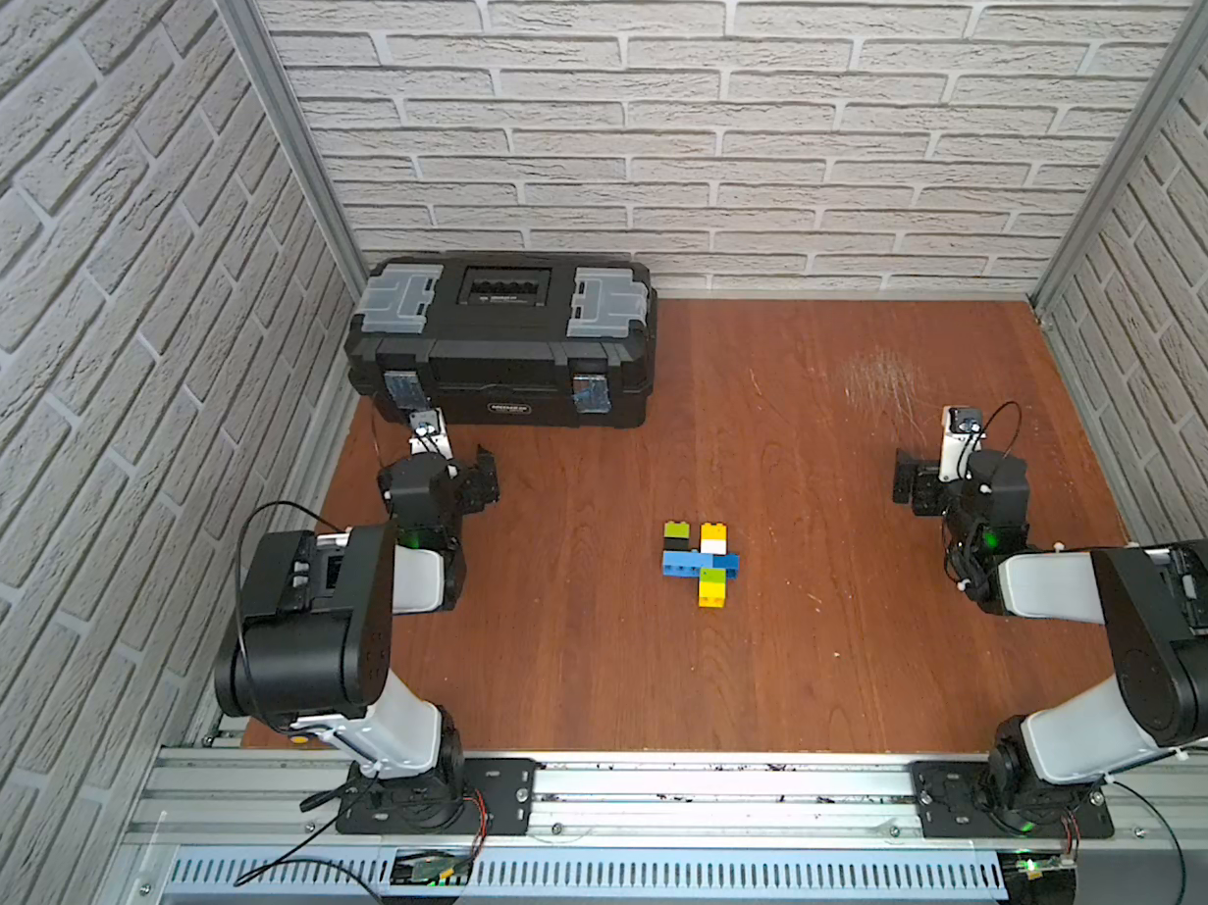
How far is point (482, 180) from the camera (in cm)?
109.9
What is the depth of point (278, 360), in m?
1.000
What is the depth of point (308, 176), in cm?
105.4
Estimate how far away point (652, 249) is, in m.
1.199
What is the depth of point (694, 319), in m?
1.207
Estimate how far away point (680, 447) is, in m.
1.044
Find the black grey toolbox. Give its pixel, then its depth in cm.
(435, 339), 92.1 cm
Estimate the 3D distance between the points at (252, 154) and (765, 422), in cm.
79.5
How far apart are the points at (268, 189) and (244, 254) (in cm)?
10.9
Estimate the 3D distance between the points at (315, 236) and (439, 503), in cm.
60.4
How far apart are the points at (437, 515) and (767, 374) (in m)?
0.570
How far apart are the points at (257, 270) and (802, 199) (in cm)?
79.2
